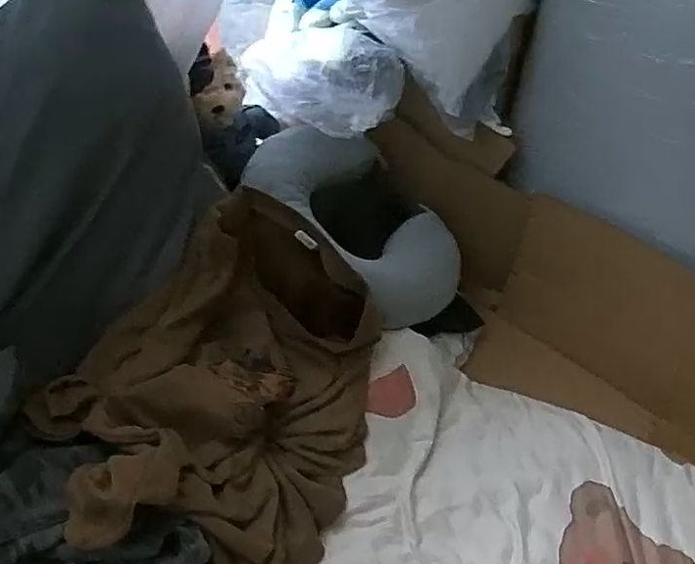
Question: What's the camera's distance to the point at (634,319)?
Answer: About 75.4 centimetres.

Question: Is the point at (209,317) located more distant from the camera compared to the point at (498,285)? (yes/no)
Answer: No.

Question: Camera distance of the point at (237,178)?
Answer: About 74.9 centimetres.

